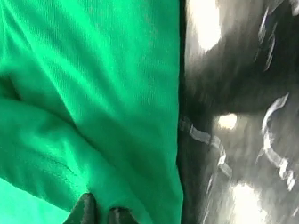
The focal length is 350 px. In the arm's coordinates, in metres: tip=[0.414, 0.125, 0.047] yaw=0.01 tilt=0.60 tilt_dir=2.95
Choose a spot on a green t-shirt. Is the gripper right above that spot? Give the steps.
Green t-shirt: pixel (66, 44)
Going straight down, the gripper lands at: (124, 172)
Gap right in the picture ≈ -0.032 m
Gap up in the picture ≈ 0.051 m
Picture right, in the arm's axes = (cos(yaw), sin(yaw)) = (cos(0.01), sin(0.01)) = (1.000, 0.010)
Picture up, in the arm's axes = (-sin(yaw), cos(yaw)) = (-0.010, 1.000)
Move = gap right · picture right + gap up · picture up = -0.032 · (1.000, 0.010) + 0.051 · (-0.010, 1.000) = (-0.033, 0.051) m
Target = tip + move = (0.414, 0.125) + (-0.033, 0.051) = (0.381, 0.176) m
Length of the move = √((-0.033)² + 0.051²) = 0.061 m
Lined up (within 0.02 m)? 0.061 ≥ 0.02, so no
